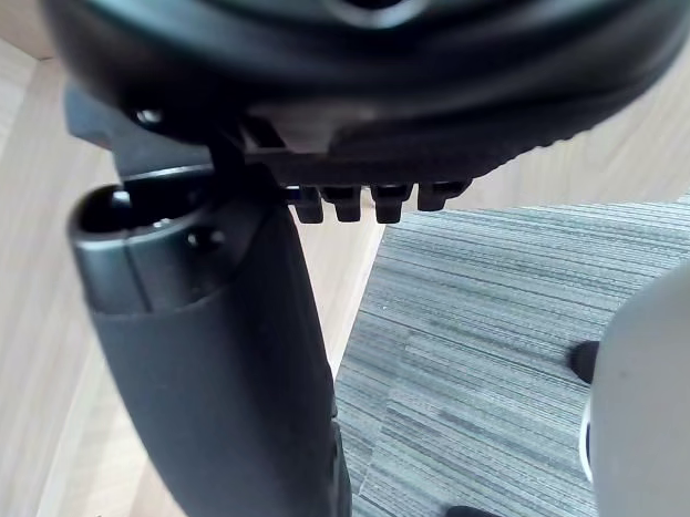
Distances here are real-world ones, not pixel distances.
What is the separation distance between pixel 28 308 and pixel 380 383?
21.56 inches

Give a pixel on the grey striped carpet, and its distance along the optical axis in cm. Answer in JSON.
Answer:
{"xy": [485, 328], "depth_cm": 60.4}

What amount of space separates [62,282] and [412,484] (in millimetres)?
615

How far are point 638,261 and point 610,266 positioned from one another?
38 mm

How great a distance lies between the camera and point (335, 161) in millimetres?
64

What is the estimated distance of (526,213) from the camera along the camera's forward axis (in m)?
0.621

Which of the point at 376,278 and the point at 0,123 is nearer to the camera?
the point at 0,123

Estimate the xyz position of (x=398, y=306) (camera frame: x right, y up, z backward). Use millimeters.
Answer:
(110, -99, -685)

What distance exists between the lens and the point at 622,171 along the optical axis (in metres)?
0.450

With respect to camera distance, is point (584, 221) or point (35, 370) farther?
point (584, 221)

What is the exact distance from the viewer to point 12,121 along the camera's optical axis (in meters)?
0.484

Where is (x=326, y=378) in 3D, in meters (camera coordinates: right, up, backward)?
(-0.005, -0.029, -0.081)

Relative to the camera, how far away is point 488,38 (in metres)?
0.042

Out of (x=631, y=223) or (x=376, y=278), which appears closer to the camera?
(x=631, y=223)

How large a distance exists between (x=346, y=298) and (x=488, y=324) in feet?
0.943

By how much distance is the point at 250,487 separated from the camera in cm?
6.5

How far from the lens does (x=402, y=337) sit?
0.666 metres

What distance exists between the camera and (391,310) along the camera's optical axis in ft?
2.260
